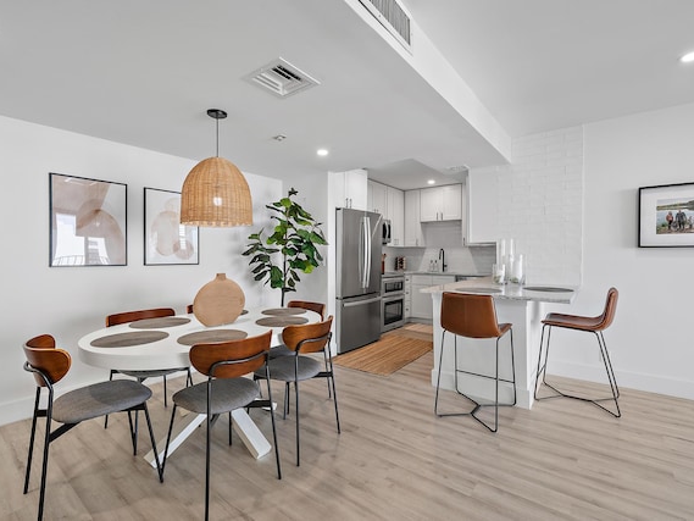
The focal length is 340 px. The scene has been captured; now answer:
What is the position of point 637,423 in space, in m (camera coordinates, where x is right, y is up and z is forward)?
(2.13, -1.20, 2.53)

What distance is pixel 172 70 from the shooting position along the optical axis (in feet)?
6.48

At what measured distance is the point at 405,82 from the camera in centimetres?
200

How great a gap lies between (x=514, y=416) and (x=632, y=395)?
4.18 feet

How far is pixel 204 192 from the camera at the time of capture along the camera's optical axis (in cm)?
218

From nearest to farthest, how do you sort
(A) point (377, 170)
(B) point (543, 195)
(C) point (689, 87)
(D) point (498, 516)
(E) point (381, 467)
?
1. (D) point (498, 516)
2. (E) point (381, 467)
3. (C) point (689, 87)
4. (B) point (543, 195)
5. (A) point (377, 170)

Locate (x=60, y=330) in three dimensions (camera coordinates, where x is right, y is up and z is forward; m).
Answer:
(-2.41, -0.58, 2.87)

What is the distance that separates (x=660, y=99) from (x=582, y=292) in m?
1.79

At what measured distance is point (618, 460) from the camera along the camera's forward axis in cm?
208

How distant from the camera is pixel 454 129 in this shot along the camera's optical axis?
9.25 feet

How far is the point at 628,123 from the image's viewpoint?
322 cm

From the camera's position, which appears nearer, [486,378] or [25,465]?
[25,465]

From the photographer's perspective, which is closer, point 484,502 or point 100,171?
point 484,502

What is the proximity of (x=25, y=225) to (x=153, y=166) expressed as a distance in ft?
3.83

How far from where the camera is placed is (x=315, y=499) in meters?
1.77

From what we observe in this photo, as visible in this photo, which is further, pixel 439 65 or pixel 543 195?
pixel 543 195

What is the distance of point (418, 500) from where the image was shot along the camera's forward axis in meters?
1.76

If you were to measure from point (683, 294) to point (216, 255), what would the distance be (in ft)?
15.1

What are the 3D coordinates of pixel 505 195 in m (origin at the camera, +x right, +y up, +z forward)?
(1.82, 0.74, 3.96)

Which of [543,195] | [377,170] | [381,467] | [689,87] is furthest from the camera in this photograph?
[377,170]

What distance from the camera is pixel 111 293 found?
124 inches

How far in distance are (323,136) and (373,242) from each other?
7.05 ft

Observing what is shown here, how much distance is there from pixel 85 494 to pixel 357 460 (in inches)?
58.0
